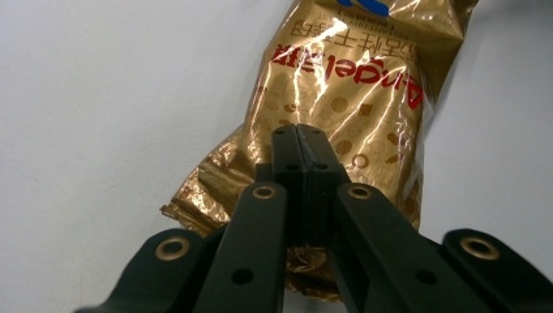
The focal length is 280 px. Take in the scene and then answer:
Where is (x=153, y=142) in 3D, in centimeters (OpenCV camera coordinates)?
(-6.2, -0.7, 14.3)

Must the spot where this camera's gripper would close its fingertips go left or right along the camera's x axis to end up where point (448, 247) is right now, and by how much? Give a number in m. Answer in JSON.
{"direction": "right", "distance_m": 0.027}

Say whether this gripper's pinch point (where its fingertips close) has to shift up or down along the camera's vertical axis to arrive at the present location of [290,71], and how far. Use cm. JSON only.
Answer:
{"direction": "up", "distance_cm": 3.7}

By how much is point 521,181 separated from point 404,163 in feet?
0.25

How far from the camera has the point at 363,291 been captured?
0.220 feet

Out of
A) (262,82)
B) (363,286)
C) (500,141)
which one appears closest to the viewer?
(363,286)

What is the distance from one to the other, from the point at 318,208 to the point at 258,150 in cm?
3.6

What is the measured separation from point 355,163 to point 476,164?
3.00 inches

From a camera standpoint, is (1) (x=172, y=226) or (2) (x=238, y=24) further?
(2) (x=238, y=24)

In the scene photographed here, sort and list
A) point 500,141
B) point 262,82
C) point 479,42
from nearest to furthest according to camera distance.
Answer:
point 262,82
point 500,141
point 479,42

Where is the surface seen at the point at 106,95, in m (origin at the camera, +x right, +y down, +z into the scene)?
(-0.096, -0.034, 0.158)

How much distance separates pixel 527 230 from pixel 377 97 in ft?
0.29

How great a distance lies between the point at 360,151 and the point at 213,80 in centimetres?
10.0

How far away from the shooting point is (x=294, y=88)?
0.12 meters

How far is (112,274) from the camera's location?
11.2 centimetres

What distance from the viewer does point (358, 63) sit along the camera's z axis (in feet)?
0.38

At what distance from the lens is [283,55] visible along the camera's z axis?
0.390ft

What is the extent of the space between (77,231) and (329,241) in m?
0.11

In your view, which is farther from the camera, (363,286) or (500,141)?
(500,141)

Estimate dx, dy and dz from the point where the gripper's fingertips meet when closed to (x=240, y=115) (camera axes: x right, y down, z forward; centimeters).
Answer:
(-2.9, -2.4, 4.0)

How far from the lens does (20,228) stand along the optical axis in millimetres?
121

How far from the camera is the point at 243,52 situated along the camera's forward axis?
0.17 meters

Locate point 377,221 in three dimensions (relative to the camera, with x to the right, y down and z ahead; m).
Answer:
(0.023, 0.015, 0.064)

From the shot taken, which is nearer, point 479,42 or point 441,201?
point 441,201

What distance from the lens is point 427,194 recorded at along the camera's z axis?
12.8 centimetres

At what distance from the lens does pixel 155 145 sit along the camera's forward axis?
0.14 m

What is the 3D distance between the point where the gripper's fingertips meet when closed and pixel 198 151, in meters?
0.06
